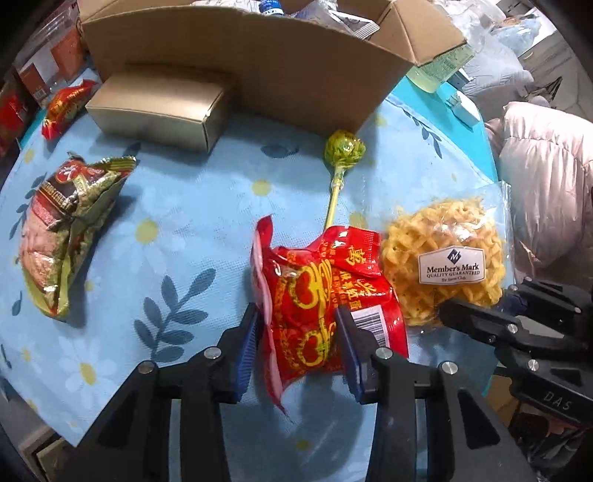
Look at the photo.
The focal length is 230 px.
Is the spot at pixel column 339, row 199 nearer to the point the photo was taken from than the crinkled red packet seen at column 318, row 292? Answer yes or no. No.
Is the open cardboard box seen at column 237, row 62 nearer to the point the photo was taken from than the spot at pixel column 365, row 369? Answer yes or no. No.
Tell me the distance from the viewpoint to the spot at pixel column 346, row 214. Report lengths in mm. 146 millimetres.
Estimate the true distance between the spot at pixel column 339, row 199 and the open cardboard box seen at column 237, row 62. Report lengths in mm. 110 millimetres.
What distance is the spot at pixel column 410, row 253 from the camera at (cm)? 11.8 centimetres.
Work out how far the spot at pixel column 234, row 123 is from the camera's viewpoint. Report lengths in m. 0.138 metres.
